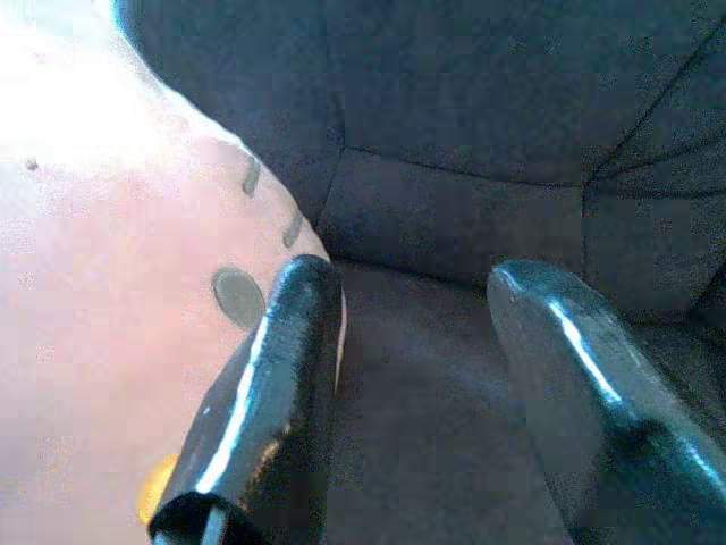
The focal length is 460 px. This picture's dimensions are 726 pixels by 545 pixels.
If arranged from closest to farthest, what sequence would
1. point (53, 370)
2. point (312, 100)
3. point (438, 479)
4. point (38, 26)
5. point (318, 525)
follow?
point (318, 525) < point (53, 370) < point (38, 26) < point (438, 479) < point (312, 100)

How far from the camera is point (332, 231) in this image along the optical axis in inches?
18.70

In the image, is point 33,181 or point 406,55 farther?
point 406,55

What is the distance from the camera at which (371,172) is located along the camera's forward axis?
43.0 cm

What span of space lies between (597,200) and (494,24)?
0.17m

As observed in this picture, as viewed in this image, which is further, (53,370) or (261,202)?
(261,202)

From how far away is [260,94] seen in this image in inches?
16.40

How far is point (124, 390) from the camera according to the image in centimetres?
20.6

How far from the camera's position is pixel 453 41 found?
0.35 metres

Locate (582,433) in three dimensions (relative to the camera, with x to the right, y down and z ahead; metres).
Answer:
(0.031, 0.024, 0.064)

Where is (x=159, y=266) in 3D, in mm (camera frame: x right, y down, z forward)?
(-104, 1, 236)

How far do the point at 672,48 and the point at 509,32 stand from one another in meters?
0.12

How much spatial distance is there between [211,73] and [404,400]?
0.34m

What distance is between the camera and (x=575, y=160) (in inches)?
15.05

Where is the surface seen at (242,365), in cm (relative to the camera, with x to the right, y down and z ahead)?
(-1.7, 1.4, 6.4)

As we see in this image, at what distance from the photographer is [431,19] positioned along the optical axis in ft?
1.16

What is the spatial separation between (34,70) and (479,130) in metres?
0.31

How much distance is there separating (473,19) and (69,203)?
30.2cm

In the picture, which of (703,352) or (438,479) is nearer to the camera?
(438,479)

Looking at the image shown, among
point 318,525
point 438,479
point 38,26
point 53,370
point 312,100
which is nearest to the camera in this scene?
point 318,525

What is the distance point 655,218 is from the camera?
1.298ft

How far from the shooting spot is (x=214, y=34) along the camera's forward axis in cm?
40.1

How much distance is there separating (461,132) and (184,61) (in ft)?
0.86
